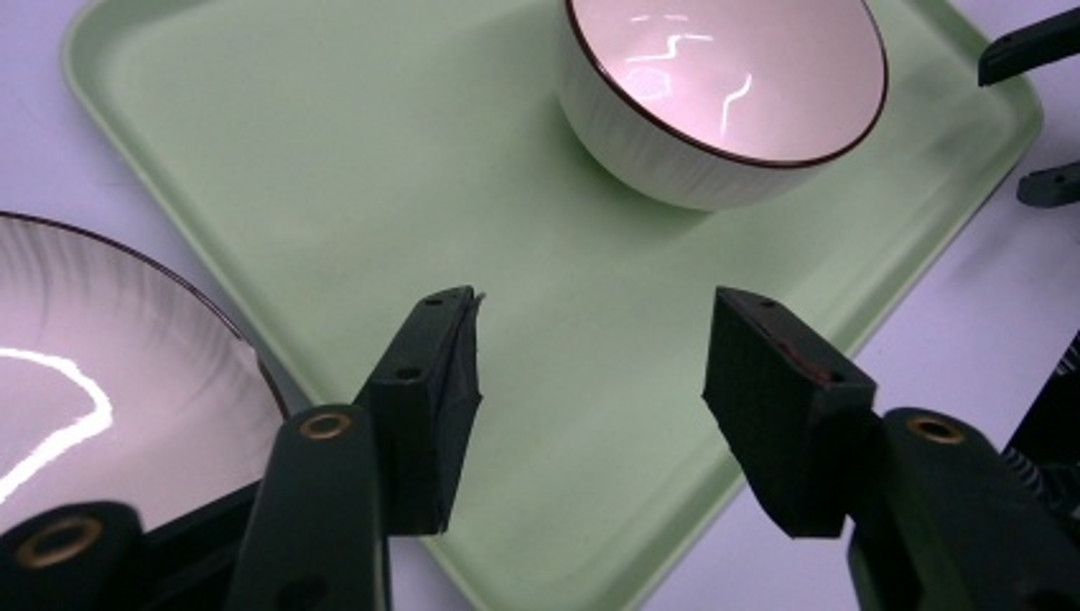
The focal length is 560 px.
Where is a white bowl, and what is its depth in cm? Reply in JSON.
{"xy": [722, 92], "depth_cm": 23.1}
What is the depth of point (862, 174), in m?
0.263
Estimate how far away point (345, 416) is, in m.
0.072
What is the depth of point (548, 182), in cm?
21.8
